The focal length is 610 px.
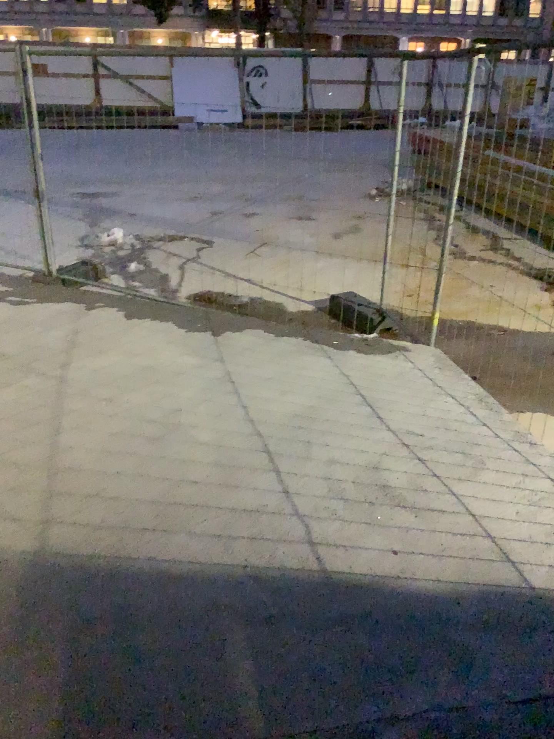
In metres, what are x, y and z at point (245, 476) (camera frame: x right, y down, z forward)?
(-0.13, 0.48, 2.56)

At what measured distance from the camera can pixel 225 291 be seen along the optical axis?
15.4ft

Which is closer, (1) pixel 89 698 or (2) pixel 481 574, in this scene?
(1) pixel 89 698

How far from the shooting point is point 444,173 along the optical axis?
12.0ft

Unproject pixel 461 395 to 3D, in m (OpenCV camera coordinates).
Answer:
(0.99, 0.18, 3.24)

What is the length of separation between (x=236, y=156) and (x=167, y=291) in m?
1.30

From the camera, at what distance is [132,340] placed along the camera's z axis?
13.5ft

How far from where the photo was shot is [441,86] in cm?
337

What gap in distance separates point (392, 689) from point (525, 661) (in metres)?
0.39

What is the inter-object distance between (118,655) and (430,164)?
316 cm

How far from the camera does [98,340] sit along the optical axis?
412 cm

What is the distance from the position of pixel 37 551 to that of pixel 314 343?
2.32 metres

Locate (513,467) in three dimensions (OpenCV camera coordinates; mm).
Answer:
(1010, 451, 2596)

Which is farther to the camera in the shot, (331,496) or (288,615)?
(331,496)

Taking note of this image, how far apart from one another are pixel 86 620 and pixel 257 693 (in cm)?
57

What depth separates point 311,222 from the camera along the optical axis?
4.12 m

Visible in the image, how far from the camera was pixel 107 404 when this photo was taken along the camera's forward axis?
10.6 feet

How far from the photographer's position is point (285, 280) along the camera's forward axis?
4355mm

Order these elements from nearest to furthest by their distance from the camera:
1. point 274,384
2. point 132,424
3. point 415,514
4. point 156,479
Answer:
point 415,514 < point 156,479 < point 132,424 < point 274,384

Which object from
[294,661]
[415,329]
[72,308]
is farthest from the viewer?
[72,308]

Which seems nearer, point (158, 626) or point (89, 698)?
point (89, 698)

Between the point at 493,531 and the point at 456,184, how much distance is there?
212cm

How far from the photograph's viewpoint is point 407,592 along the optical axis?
1922mm
